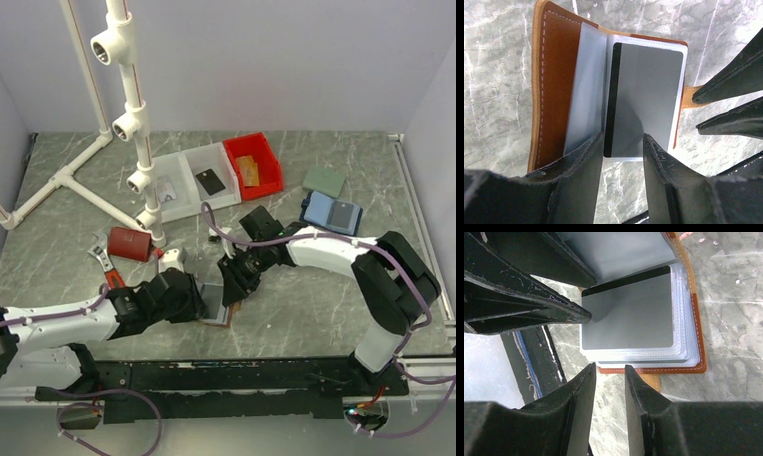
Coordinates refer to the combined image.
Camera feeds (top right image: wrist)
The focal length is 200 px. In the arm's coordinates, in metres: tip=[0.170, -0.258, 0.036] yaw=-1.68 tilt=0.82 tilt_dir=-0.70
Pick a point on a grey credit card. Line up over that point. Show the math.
Grey credit card: pixel (644, 98)
Spot straight below the gripper: (620, 134)
Gap right in the picture ≈ 0.018 m
Gap up in the picture ≈ 0.027 m
Picture right, in the arm's axes = (cos(yaw), sin(yaw)) = (cos(-1.68), sin(-1.68)) = (-0.109, -0.994)
Picture up, in the arm's axes = (-sin(yaw), cos(yaw)) = (0.994, -0.109)
Move = gap right × picture right + gap up × picture up = 0.018 × (-0.109, -0.994) + 0.027 × (0.994, -0.109) = (0.025, -0.021) m
New position = tip + move = (0.170, -0.258) + (0.025, -0.021) = (0.195, -0.279) m
Distance to move = √(0.025² + (-0.021)²) = 0.033 m
Lined up before the move (within 0.02 m)? 0.033 ≥ 0.02, so no
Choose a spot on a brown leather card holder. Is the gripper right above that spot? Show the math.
Brown leather card holder: pixel (553, 69)
Spot straight below the gripper: (620, 134)
Gap right in the picture ≈ -0.046 m
Gap up in the picture ≈ 0.048 m
Picture right, in the arm's axes = (cos(yaw), sin(yaw)) = (cos(-1.68), sin(-1.68)) = (-0.109, -0.994)
Picture up, in the arm's axes = (-sin(yaw), cos(yaw)) = (0.994, -0.109)
Move = gap right × picture right + gap up × picture up = -0.046 × (-0.109, -0.994) + 0.048 × (0.994, -0.109) = (0.053, 0.040) m
New position = tip + move = (0.170, -0.258) + (0.053, 0.040) = (0.223, -0.218) m
Distance to move = √(0.053² + 0.040²) = 0.066 m
Lined up (within 0.02 m)? 0.066 ≥ 0.02, so no
